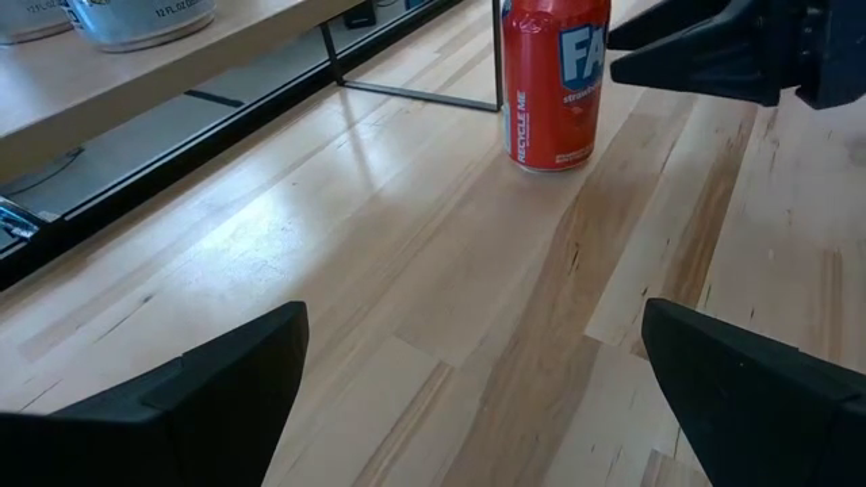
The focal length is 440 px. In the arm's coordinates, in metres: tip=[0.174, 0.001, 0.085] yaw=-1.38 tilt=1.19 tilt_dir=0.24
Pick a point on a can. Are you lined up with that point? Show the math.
Can: at (125, 26)
Going straight down, the gripper lands at: (490, 480)
Offset right in the picture ≈ -0.127 m
Offset up in the picture ≈ 0.116 m
Picture right, in the arm's axes = (cos(yaw), sin(yaw)) = (cos(-1.38), sin(-1.38)) = (0.190, -0.982)
Picture up, in the arm's axes = (-sin(yaw), cos(yaw)) = (0.982, 0.190)
Move = offset right · picture right + offset up · picture up = -0.127 · (0.190, -0.982) + 0.116 · (0.982, 0.190) = (0.090, 0.147) m
Goal = tip + move = (0.174, 0.001) + (0.090, 0.147) = (0.264, 0.148) m
Distance to move = √(0.090² + 0.147²) = 0.172 m
Lined up (within 0.02 m)? 0.172 ≥ 0.02, so no
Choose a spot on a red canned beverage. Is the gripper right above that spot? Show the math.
Red canned beverage: at (555, 29)
Going straight down, the gripper lands at: (490, 480)
Offset right in the picture ≈ 0.060 m
Offset up in the picture ≈ 0.208 m
Picture right, in the arm's axes = (cos(yaw), sin(yaw)) = (cos(-1.38), sin(-1.38)) = (0.190, -0.982)
Picture up, in the arm's axes = (-sin(yaw), cos(yaw)) = (0.982, 0.190)
Move = offset right · picture right + offset up · picture up = 0.060 · (0.190, -0.982) + 0.208 · (0.982, 0.190) = (0.216, -0.019) m
Goal = tip + move = (0.174, 0.001) + (0.216, -0.019) = (0.390, -0.018) m
Distance to move = √(0.216² + (-0.019)²) = 0.217 m
Lined up (within 0.02 m)? 0.217 ≥ 0.02, so no
